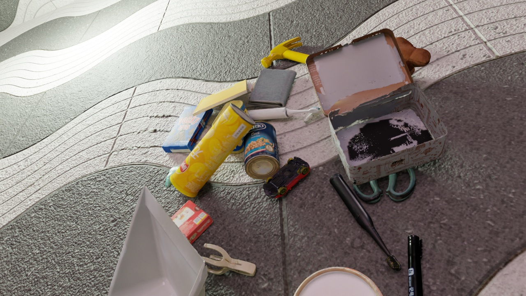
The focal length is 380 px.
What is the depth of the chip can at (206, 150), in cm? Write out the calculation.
Edges: (243, 110), (179, 190)
Physical span across the line of sight ≈ 22.1 cm
Apparent span = √((243 − 179)² + (190 − 110)²) = 102 px
Distance from the camera = focal length × physical span / apparent span = 380 × 22.1 / 102 = 82.3 cm
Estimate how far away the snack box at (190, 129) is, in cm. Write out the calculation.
Edges: (195, 106), (167, 152)
Physical span across the line of sight ≈ 14.5 cm
Apparent span = √((195 − 167)² + (152 − 106)²) = 54 px
Distance from the camera = focal length × physical span / apparent span = 380 × 14.5 / 54 = 102.0 cm
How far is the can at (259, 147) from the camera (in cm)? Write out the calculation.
Edges: (257, 122), (264, 181)
Physical span across the line of sight ≈ 12.8 cm
Apparent span = √((264 − 257)² + (181 − 122)²) = 59 px
Distance from the camera = focal length × physical span / apparent span = 380 × 12.8 / 59 = 82.4 cm
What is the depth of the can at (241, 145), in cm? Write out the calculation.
Edges: (236, 100), (231, 153)
Physical span across the line of sight ≈ 12.8 cm
Apparent span = √((236 − 231)² + (153 − 100)²) = 53 px
Distance from the camera = focal length × physical span / apparent span = 380 × 12.8 / 53 = 91.8 cm
